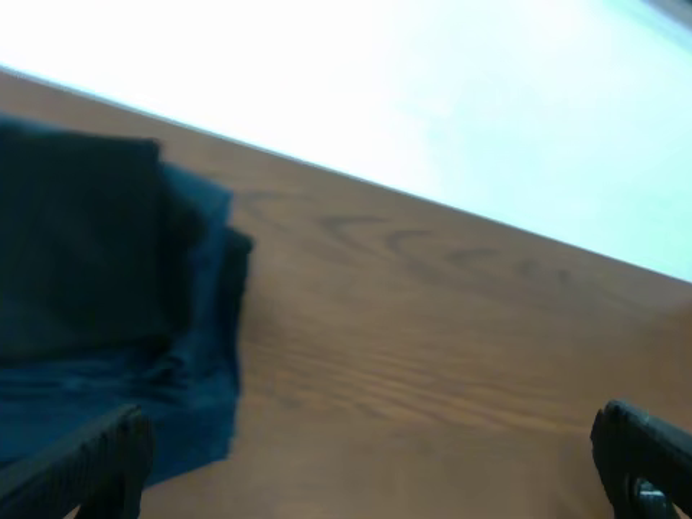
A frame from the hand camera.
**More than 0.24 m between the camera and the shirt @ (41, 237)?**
yes

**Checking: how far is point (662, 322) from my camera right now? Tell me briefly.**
Approximately 0.820 m.

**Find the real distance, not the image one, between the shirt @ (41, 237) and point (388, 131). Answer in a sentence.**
It comes to 0.424 m.

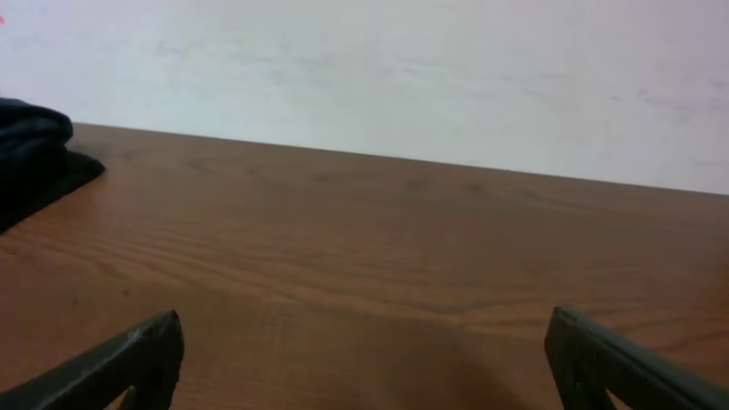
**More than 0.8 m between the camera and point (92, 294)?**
no

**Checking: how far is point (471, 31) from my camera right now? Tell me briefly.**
Approximately 0.500 m.

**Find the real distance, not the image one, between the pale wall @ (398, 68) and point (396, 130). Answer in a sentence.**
It comes to 0.093 m.

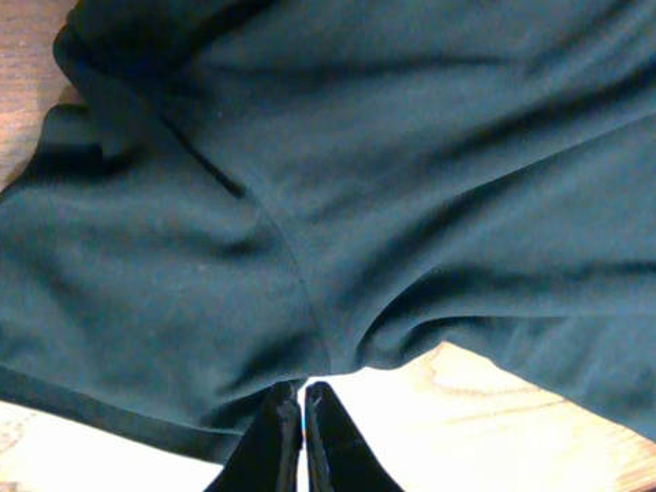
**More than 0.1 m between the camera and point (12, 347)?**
yes

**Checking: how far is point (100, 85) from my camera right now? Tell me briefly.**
Approximately 0.153 m.

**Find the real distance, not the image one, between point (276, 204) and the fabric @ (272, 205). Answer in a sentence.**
It comes to 0.002 m.

